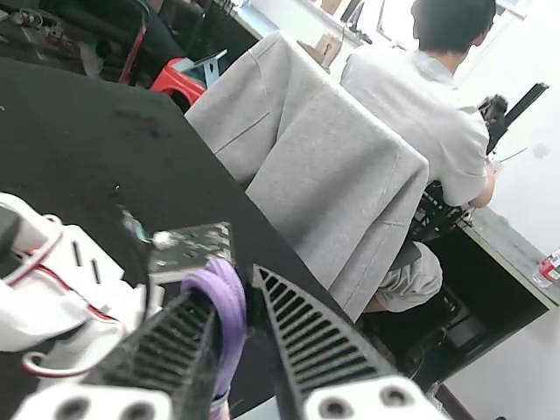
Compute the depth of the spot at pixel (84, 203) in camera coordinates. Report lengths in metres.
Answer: 0.481 meters
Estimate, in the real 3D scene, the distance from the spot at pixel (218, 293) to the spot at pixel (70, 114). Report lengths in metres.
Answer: 0.600 meters
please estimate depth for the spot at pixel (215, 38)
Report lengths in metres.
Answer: 2.085 meters
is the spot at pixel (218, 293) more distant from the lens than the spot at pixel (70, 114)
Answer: no
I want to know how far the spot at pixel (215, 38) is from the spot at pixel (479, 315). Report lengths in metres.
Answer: 1.766 meters
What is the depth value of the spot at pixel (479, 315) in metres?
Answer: 1.378 meters
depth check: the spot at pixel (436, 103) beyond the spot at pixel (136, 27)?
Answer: no
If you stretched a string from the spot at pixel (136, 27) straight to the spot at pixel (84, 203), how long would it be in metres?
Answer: 1.505 meters
